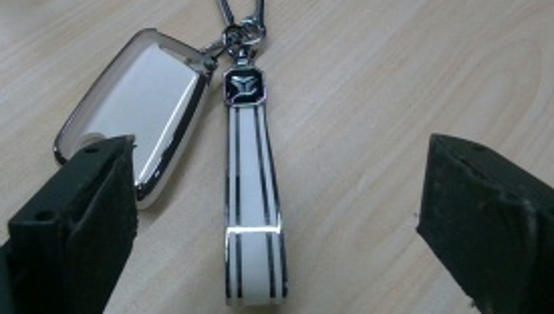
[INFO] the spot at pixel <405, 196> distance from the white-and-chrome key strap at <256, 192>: 5.8 cm.
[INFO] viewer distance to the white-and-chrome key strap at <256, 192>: 13.9 cm.
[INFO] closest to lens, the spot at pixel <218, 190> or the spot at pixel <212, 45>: The spot at pixel <218, 190>.
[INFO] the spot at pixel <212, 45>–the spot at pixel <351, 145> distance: 7.2 cm.
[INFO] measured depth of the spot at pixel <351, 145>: 17.0 cm.
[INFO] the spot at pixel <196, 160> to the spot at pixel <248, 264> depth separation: 3.5 cm.
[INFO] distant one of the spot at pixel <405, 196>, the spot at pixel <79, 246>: The spot at pixel <405, 196>.
